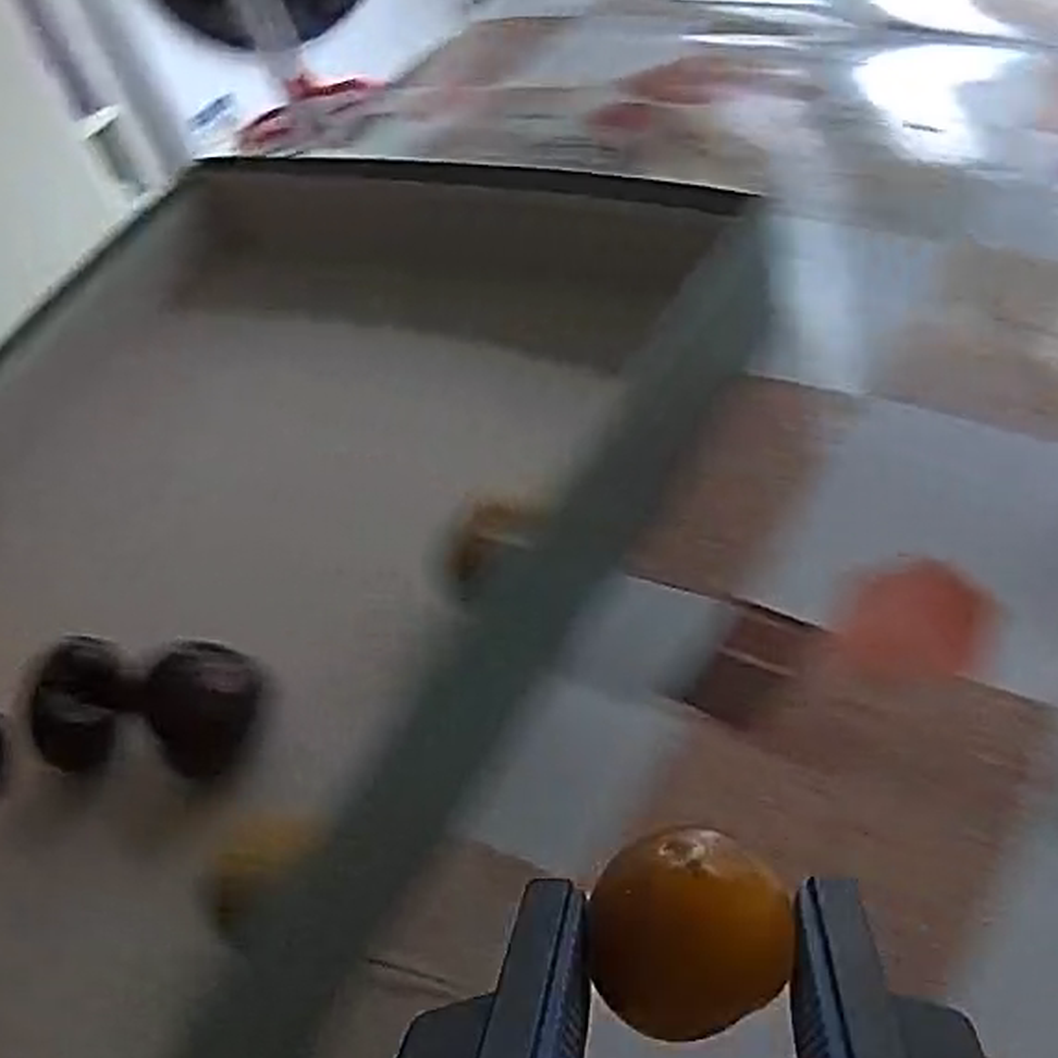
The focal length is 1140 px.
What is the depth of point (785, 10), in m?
0.39
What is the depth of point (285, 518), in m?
0.26
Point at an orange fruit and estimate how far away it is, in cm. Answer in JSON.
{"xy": [685, 907], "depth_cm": 10.9}
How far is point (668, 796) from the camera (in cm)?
20.1
